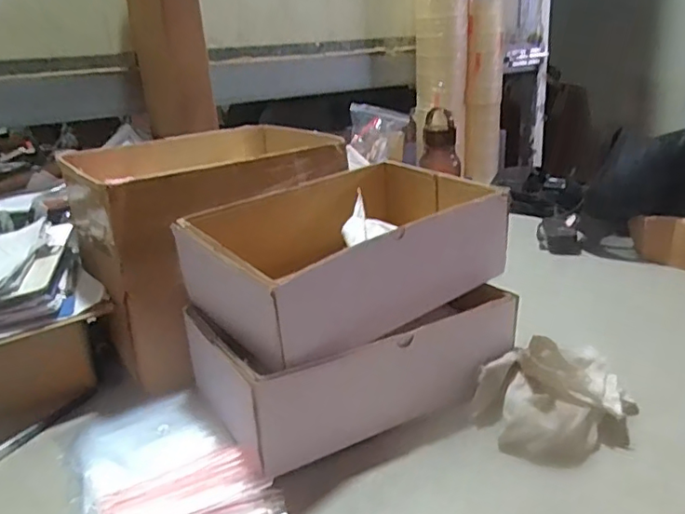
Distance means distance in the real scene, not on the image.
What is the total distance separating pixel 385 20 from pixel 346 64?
12.5cm

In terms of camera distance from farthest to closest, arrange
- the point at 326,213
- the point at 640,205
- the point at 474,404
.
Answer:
the point at 640,205 → the point at 326,213 → the point at 474,404

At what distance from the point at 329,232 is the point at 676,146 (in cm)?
60.4

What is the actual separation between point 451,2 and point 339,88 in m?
0.290

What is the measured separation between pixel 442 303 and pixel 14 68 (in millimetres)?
802

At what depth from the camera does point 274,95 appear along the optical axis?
114.2 cm

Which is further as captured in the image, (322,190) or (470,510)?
(322,190)

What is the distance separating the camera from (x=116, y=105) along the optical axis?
4.161ft

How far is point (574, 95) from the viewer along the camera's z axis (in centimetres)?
246.2

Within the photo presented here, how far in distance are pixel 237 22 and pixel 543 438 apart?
3.011 ft

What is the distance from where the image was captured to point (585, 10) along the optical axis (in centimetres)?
232.8

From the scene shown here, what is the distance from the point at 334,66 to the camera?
1217mm

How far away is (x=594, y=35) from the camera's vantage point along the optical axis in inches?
91.75

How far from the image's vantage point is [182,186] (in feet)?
2.046

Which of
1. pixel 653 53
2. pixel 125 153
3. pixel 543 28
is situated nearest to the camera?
pixel 125 153

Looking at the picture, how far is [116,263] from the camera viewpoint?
1.996 feet

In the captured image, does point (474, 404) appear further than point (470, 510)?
Yes

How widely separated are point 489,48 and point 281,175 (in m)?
0.806

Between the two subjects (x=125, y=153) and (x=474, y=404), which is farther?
(x=125, y=153)

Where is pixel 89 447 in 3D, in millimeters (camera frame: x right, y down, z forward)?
(-242, 183, 558)

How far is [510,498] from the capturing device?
491 mm

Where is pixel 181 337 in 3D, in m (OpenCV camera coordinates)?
(-0.179, 0.090, 0.650)

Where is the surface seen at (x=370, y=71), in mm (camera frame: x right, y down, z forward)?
(62, -405, 1267)
